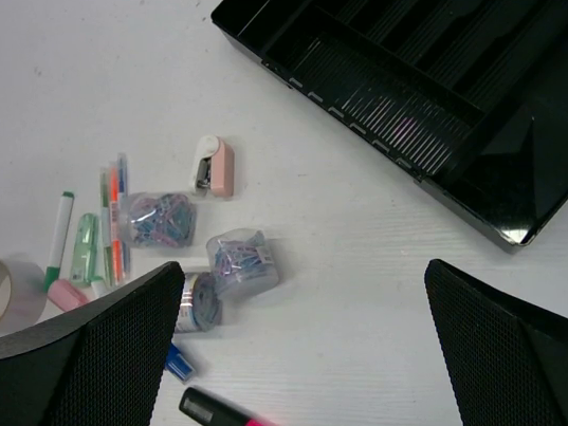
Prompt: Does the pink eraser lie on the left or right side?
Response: left

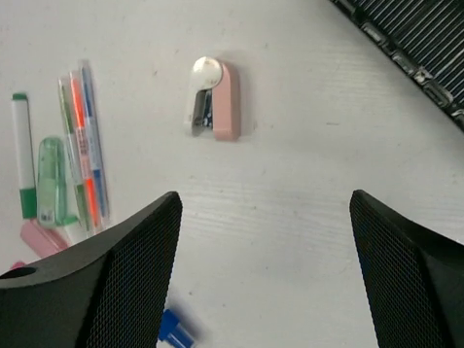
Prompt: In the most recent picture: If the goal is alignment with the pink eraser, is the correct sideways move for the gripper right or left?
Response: left

